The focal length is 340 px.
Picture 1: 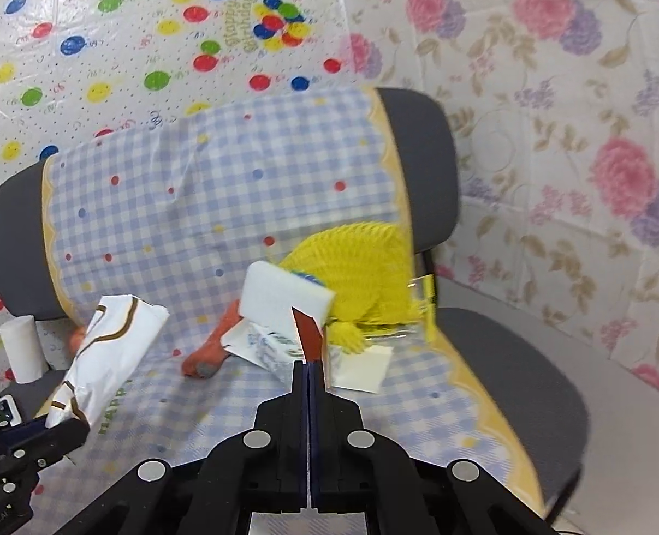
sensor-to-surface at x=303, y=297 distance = 365 millimetres
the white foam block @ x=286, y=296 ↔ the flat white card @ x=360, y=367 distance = 123 millimetres
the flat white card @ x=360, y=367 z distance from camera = 389 millimetres
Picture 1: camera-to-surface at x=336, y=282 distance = 384 millimetres
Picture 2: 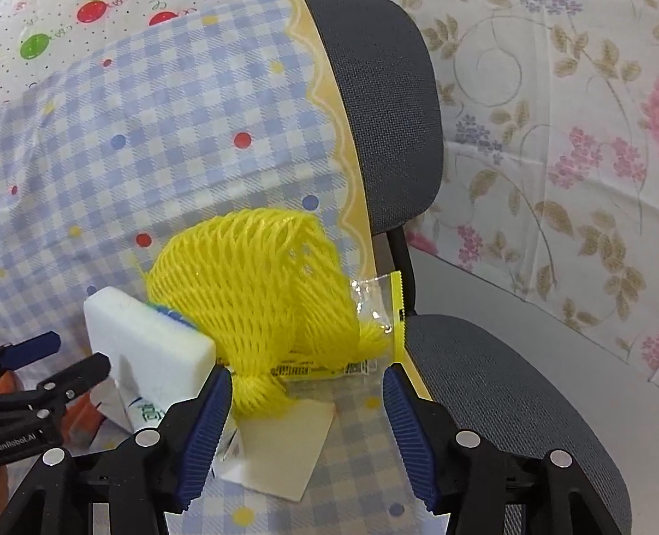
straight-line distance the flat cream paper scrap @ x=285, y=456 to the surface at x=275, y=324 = 106 millimetres
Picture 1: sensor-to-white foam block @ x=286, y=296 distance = 370 millimetres
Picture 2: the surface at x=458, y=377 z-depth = 252 millimetres
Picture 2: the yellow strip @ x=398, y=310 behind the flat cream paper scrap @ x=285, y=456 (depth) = 77 millimetres
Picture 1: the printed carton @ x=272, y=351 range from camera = 358 millimetres
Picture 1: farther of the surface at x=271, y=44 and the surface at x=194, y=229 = the surface at x=271, y=44
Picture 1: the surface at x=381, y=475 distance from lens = 61 millimetres
